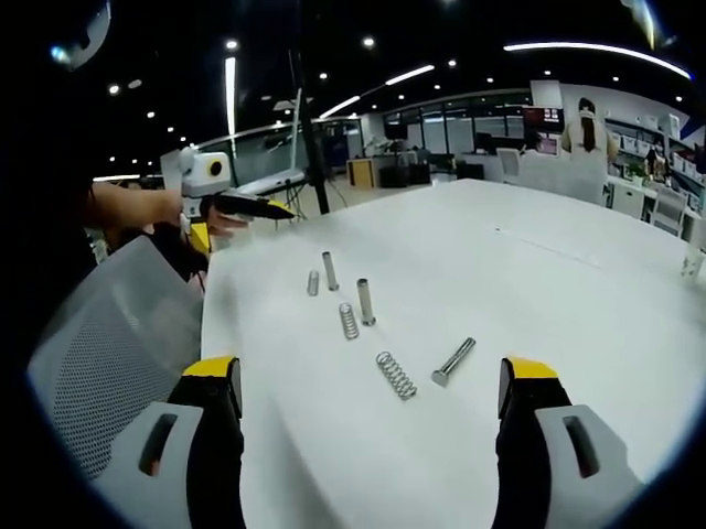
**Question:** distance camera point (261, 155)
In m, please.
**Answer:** 4.979m.

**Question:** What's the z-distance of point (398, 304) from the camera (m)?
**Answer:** 0.291m.

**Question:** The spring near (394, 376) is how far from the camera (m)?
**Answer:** 0.194m.

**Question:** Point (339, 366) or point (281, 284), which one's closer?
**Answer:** Point (339, 366).

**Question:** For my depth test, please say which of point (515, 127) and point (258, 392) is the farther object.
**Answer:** Point (515, 127).

